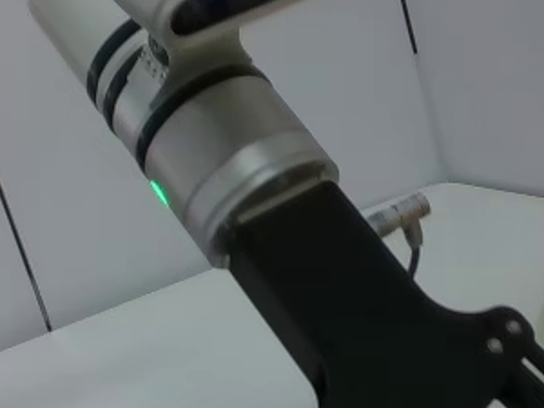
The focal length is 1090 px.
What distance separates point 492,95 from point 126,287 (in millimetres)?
364

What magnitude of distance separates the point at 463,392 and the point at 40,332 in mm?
682

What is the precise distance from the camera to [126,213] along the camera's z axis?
96.8 cm

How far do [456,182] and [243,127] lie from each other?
2.350 ft

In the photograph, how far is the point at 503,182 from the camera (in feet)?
3.24

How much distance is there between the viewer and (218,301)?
90.0 cm

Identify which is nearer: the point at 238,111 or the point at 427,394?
the point at 427,394

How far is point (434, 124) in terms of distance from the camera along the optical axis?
41.69 inches

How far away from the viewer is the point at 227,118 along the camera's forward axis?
37.3cm

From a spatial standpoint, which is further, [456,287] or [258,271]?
[456,287]

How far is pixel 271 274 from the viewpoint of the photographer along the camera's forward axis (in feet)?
1.14

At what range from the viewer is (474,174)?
3.368ft

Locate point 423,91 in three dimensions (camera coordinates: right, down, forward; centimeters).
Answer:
(14.5, -10.8, 105.2)

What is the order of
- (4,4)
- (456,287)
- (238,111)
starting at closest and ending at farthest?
(238,111), (456,287), (4,4)

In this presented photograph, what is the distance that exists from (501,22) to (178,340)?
371 mm

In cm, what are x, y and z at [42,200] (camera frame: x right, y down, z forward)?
(-19.5, -0.3, 93.7)

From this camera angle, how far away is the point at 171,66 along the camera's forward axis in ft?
1.25

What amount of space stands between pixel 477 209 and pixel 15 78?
0.41 m

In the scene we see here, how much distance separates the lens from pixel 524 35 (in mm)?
889

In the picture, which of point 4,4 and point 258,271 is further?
point 4,4

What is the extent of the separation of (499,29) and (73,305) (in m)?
0.43

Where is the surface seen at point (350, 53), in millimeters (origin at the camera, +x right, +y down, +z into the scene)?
(73, -139, 1020)

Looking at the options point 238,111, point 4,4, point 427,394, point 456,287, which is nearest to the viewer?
point 427,394
